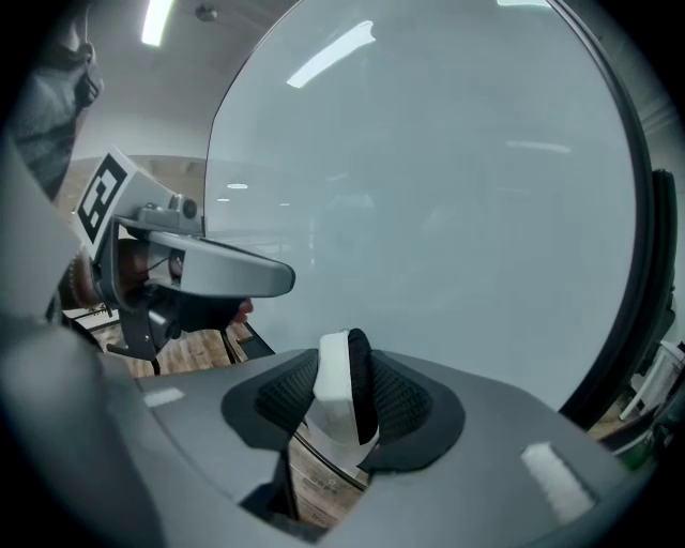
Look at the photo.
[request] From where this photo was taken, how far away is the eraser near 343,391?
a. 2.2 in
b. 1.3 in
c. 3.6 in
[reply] c. 3.6 in
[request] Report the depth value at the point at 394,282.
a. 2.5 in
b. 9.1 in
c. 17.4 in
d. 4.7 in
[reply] d. 4.7 in
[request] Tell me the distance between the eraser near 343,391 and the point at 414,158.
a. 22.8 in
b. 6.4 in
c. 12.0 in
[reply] b. 6.4 in
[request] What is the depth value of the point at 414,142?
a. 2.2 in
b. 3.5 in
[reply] b. 3.5 in
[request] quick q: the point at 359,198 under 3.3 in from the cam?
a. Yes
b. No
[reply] b. No
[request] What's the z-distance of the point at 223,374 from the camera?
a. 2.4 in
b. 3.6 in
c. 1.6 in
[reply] a. 2.4 in
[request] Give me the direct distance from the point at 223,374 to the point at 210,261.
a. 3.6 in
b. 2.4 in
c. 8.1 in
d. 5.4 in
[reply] b. 2.4 in
